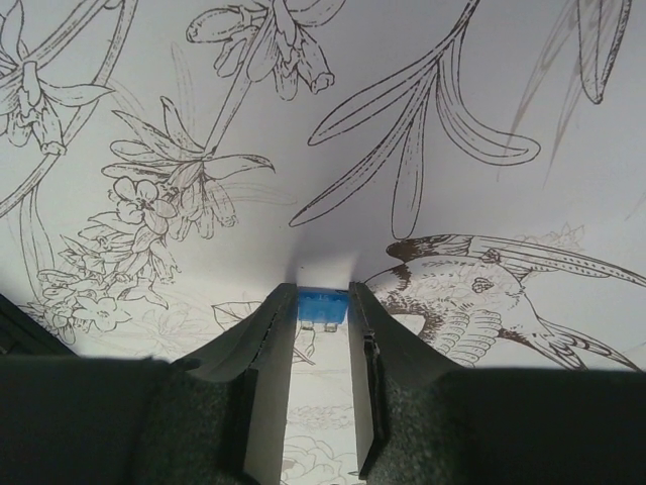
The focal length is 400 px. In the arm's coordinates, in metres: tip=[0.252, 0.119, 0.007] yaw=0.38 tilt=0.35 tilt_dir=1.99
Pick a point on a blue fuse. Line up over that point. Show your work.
Blue fuse: pixel (321, 305)
Where the gripper would land: (311, 291)
Gap right in the picture ≈ 0.003 m
Gap up in the picture ≈ -0.006 m
Picture right, in the arm's axes = (cos(yaw), sin(yaw)) = (cos(0.38), sin(0.38)) = (0.929, 0.371)
Picture up, in the arm's axes = (-sin(yaw), cos(yaw)) = (-0.371, 0.929)
Move = gap right × picture right + gap up × picture up = 0.003 × (0.929, 0.371) + (-0.006) × (-0.371, 0.929) = (0.005, -0.004) m
Target = tip + move = (0.252, 0.119) + (0.005, -0.004) = (0.257, 0.115) m
Distance to move = √(0.005² + (-0.004)²) = 0.006 m
Lined up already (within 0.02 m)? 0.006 < 0.02, so yes
